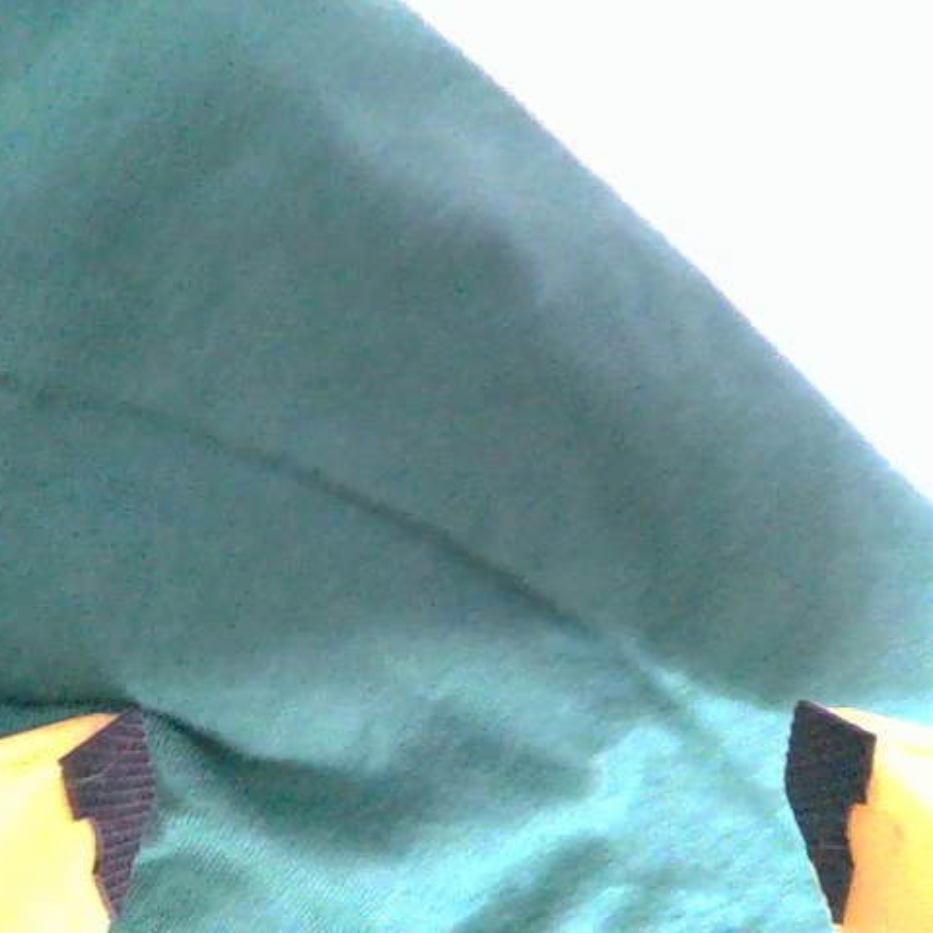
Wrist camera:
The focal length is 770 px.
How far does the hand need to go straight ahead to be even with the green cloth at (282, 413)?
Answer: 0.020 metres
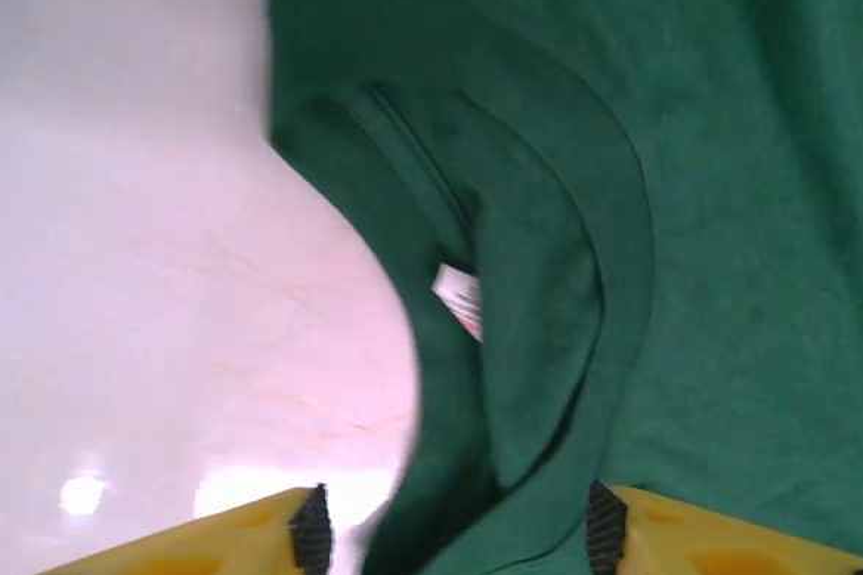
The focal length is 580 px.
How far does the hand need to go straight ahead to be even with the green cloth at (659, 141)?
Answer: 0.116 metres
